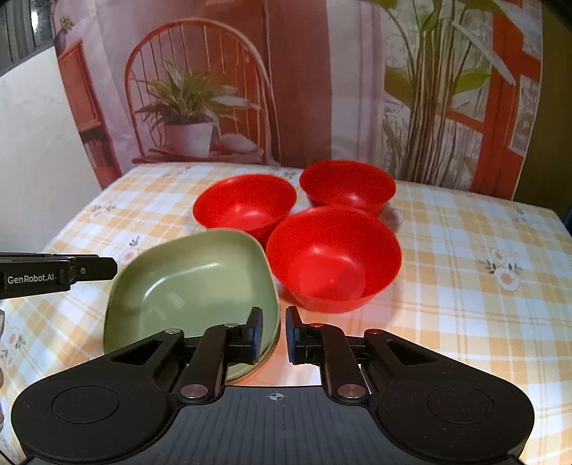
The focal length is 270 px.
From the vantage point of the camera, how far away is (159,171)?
0.52m

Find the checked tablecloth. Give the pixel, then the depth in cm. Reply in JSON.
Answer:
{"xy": [483, 243], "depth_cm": 27.5}

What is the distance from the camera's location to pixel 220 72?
447 mm

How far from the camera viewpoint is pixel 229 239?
0.739 feet

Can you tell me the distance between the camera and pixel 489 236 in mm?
282

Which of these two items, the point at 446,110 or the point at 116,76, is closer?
the point at 446,110

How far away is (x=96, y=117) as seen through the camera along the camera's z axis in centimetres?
62.5

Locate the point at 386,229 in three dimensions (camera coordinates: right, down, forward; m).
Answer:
(0.107, -0.019, 0.238)

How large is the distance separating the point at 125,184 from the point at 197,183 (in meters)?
0.19

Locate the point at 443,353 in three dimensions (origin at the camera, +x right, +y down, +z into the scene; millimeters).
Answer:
(150, 92, 189)

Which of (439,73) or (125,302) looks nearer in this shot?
(125,302)

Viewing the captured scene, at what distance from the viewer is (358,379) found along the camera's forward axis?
60 millimetres

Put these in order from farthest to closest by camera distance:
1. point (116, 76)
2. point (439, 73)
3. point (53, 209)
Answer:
point (53, 209)
point (116, 76)
point (439, 73)

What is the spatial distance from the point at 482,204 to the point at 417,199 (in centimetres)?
12.9

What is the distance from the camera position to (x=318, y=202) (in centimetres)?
28.7

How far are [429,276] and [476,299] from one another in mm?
63

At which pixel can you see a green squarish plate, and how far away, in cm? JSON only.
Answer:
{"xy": [193, 286], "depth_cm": 22.3}

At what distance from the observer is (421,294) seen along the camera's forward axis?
0.782 feet

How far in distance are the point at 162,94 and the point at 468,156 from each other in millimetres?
672
